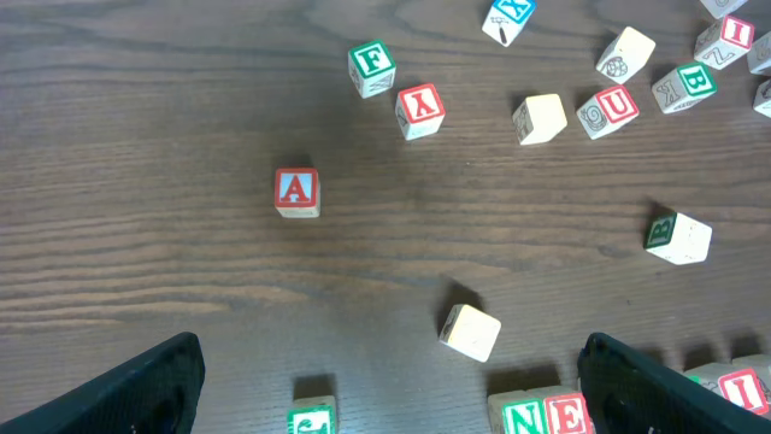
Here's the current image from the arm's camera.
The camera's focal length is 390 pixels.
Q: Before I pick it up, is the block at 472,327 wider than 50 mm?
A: nope
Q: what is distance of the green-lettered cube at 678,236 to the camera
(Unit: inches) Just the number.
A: 11.9
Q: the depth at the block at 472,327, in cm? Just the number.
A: 27.3
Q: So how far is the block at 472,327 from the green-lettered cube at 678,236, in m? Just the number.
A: 0.182
